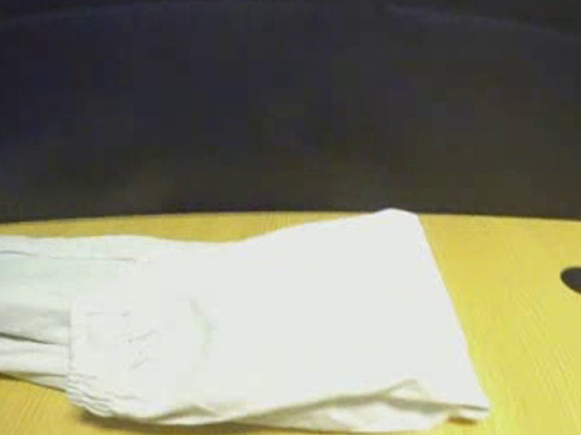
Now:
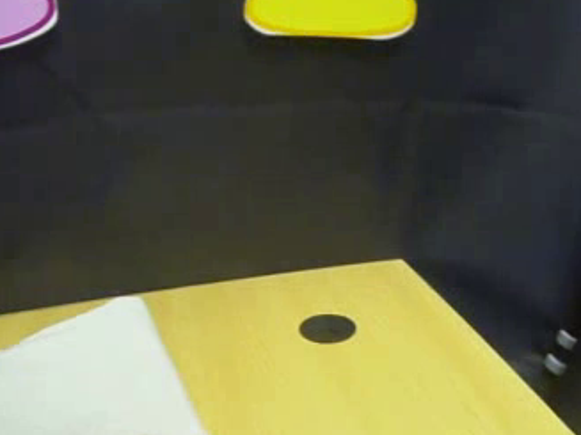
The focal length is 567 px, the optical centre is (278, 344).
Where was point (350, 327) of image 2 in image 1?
out of view
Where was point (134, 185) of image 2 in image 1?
[410, 89]
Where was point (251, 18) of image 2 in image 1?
out of view
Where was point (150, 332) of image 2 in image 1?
[425, 250]
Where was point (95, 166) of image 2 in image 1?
[372, 60]
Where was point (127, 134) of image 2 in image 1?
[415, 31]
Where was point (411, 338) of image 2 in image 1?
out of view
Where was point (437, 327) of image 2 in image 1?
out of view
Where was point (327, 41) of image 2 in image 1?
out of view
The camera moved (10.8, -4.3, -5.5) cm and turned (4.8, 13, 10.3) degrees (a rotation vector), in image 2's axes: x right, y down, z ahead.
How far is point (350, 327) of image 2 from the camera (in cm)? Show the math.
Same point in image 1: out of view, so can't triangulate
Estimated depth: about 54.0 cm
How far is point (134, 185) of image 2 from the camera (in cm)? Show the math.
Same point in image 1: (410, 89)
Lens distortion: too large to triangulate
Estimated depth: about 51.5 cm
